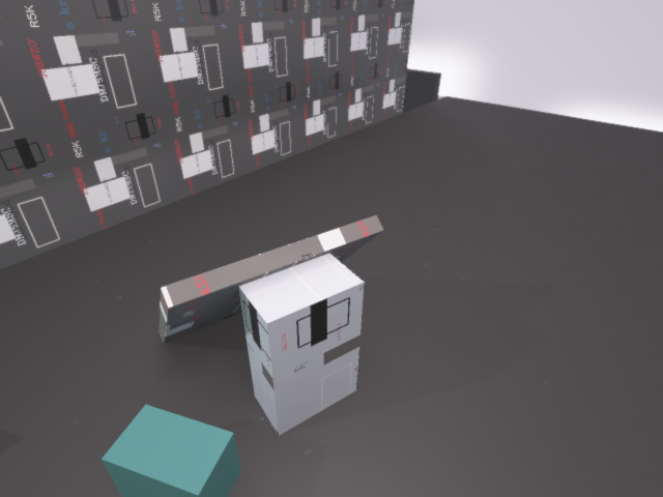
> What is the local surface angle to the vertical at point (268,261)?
49°.
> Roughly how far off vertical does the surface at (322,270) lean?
90°.
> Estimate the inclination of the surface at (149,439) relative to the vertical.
90°.
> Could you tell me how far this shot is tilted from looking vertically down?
57°.
